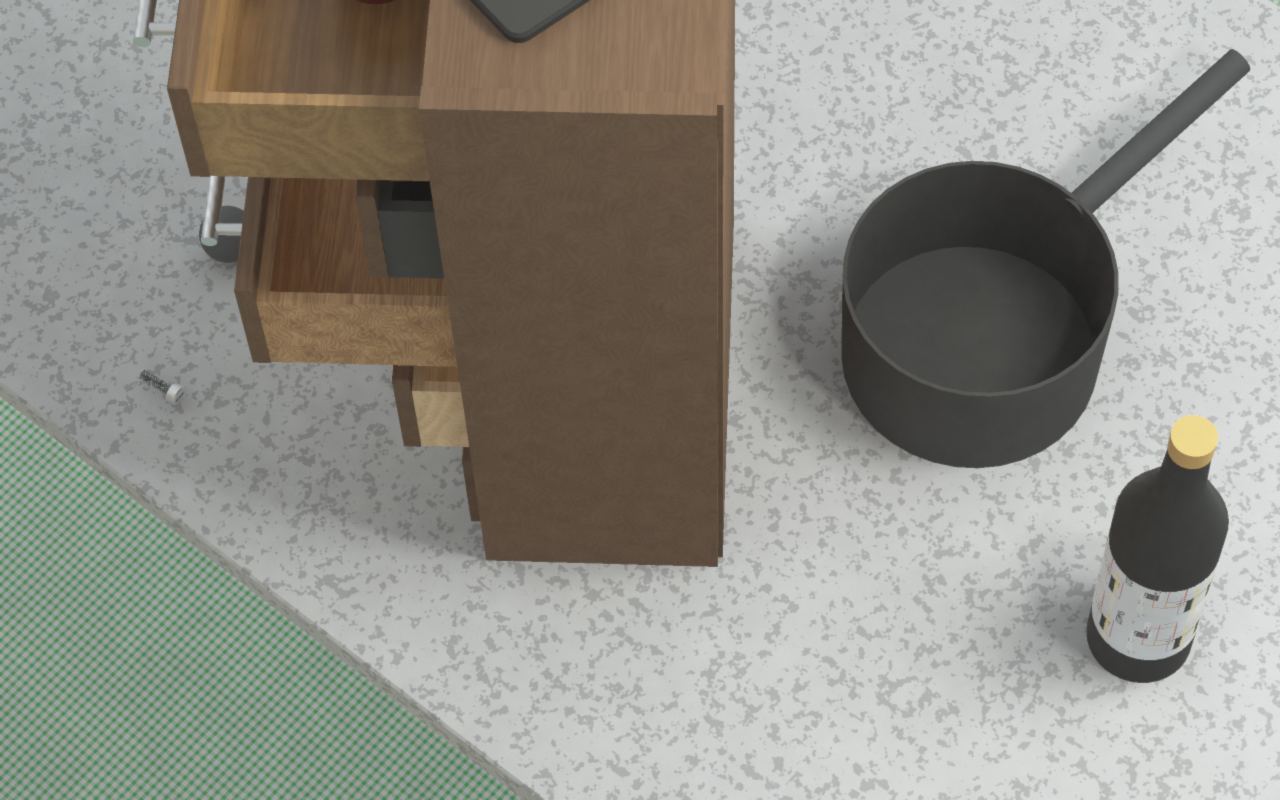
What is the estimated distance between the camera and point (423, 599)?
89.84 inches

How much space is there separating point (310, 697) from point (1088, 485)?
1.018 metres

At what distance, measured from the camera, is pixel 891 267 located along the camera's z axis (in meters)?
2.404

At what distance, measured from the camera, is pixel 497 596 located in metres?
2.282

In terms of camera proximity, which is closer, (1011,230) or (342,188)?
(342,188)

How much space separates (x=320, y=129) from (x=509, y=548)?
51.0 cm

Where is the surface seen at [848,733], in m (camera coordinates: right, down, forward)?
(0.148, 0.237, 2.223)

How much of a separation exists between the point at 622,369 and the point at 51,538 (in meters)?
1.266

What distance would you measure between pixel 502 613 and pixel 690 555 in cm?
14.3

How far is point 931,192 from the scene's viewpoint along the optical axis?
2341 mm

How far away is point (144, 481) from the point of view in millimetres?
2335

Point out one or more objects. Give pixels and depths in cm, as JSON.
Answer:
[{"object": "pot", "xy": [991, 297], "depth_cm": 239.1}]

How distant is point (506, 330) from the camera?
2.002m

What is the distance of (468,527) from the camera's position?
2.310m

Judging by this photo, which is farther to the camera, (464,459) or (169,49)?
(169,49)

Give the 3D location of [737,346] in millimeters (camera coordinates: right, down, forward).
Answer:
(74, -41, 2379)

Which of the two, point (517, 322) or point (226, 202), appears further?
point (226, 202)

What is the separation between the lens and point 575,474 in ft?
7.124
